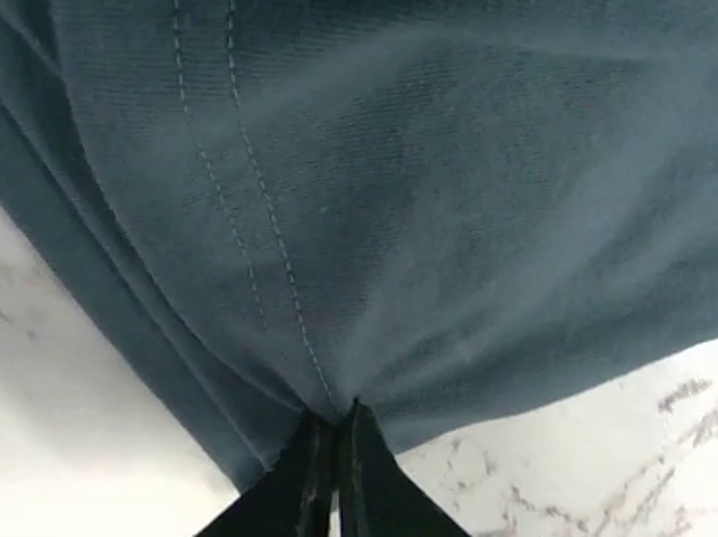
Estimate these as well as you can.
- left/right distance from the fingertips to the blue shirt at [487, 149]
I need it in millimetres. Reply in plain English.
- Seen from the wrist camera, the blue shirt at [487, 149] is offset from the fingertips by 25 mm to the right.
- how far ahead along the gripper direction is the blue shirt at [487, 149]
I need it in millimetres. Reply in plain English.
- The approach depth from the fingertips to the blue shirt at [487, 149] is about 20 mm.
